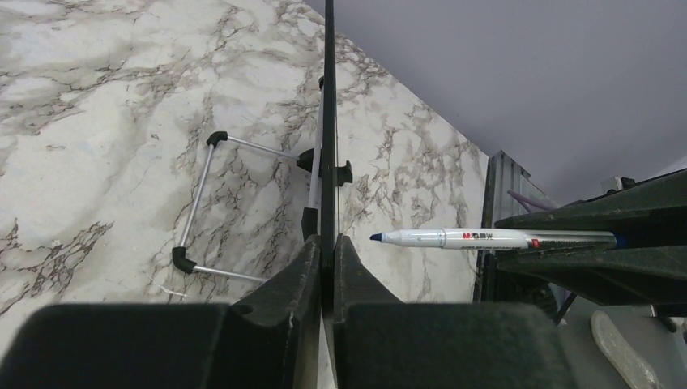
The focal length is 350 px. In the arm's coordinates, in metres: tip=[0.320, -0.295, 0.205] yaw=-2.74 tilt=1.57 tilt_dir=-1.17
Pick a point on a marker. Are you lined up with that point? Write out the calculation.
Marker: at (447, 238)
Where the gripper would land, going straight down: (221, 356)
Gap right in the image ~ 0.049 m
Gap up in the image ~ 0.006 m
Image right, in the arm's axes = (cos(yaw), sin(yaw)) = (cos(-2.74), sin(-2.74)) = (-0.920, -0.391)
Image up, in the arm's axes = (-sin(yaw), cos(yaw)) = (0.391, -0.920)
Move = gap right * image right + gap up * image up = 0.049 * (-0.920, -0.391) + 0.006 * (0.391, -0.920) = (-0.043, -0.025) m
Goal = tip + move = (0.320, -0.295) + (-0.043, -0.025) = (0.277, -0.320) m
Length of the move = sqrt((-0.043)**2 + (-0.025)**2) = 0.050 m
Lined up (within 0.02 m)? 0.050 >= 0.02, so no
